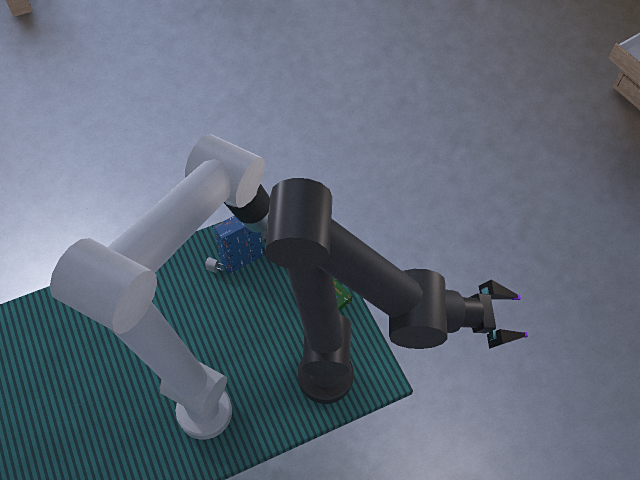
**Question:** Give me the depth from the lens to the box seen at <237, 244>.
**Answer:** roughly 1.66 meters

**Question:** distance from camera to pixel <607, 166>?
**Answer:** roughly 2.93 meters

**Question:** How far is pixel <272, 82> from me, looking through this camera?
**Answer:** roughly 3.14 meters

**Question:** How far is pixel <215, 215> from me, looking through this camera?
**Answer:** roughly 2.79 meters

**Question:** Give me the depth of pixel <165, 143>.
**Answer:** roughly 2.96 meters

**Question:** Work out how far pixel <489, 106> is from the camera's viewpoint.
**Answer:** roughly 3.08 meters

